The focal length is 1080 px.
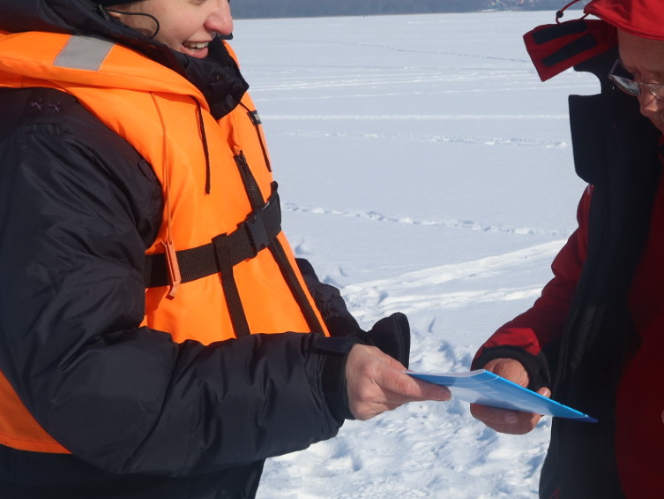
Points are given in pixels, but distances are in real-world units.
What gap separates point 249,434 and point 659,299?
0.73 meters

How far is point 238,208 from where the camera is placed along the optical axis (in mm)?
1699

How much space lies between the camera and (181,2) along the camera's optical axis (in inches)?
68.0

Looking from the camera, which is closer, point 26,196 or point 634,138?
point 26,196

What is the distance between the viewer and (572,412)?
1571 mm

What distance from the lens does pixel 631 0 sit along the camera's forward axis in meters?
1.54

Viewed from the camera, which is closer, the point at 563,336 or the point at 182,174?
the point at 182,174

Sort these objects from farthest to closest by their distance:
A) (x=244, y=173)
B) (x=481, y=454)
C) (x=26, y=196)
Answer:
(x=481, y=454) > (x=244, y=173) > (x=26, y=196)

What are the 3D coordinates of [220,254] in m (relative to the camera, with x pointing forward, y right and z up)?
(1.65, -0.16, -0.01)

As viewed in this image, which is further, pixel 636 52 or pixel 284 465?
pixel 284 465

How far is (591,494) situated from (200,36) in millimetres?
1040

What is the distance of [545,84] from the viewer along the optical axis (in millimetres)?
17013

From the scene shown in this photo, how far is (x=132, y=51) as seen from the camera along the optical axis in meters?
1.61

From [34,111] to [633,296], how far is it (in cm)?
103

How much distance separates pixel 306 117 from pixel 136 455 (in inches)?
451

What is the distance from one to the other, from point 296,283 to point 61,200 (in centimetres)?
48

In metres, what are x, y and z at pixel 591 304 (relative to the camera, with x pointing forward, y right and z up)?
(1.84, 0.45, -0.10)

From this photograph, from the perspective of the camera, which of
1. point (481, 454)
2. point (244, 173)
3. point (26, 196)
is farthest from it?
point (481, 454)

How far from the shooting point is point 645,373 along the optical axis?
178 cm

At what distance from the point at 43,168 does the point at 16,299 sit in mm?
173

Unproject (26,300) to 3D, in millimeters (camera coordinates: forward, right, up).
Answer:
(1448, -388, -65)

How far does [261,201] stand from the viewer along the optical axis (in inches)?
69.3

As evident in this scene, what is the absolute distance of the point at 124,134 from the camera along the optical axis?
154 centimetres
